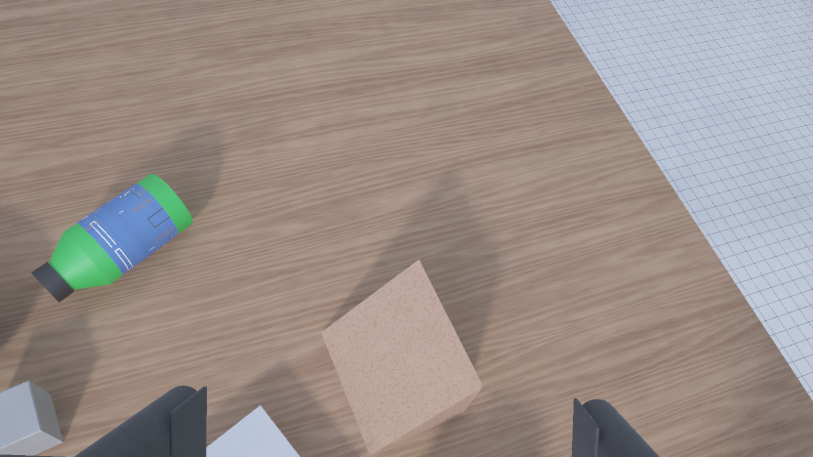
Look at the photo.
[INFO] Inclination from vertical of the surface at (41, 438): 0°
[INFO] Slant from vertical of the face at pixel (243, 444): 90°
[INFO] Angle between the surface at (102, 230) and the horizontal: 12°
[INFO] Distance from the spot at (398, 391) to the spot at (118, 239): 0.25m
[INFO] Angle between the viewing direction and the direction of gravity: 32°
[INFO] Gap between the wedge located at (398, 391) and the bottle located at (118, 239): 0.14m
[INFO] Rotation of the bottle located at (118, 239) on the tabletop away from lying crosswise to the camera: 49°
